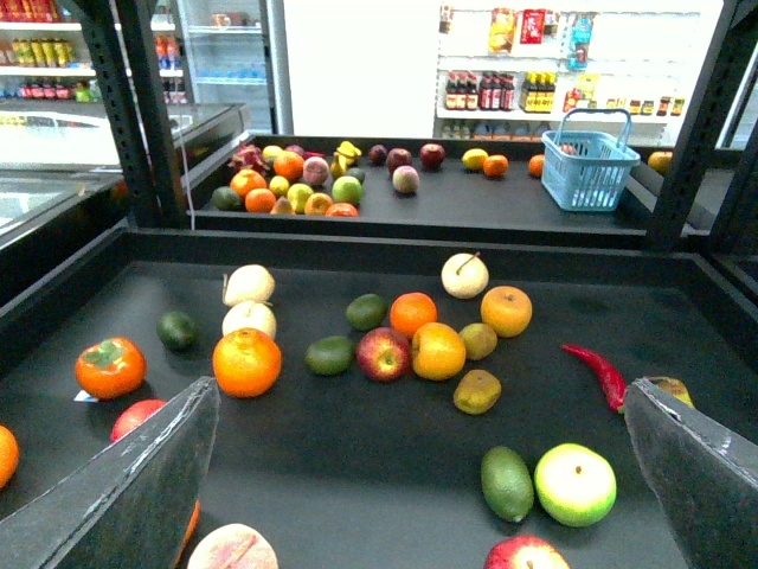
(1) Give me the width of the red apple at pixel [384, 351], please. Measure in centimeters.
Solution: 7.9
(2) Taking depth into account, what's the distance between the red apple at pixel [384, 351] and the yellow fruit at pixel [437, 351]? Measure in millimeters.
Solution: 78
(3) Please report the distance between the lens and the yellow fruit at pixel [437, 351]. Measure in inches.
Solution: 27.1
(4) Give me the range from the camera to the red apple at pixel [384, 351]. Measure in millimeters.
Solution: 689
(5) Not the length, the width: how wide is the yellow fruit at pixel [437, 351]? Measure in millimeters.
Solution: 81
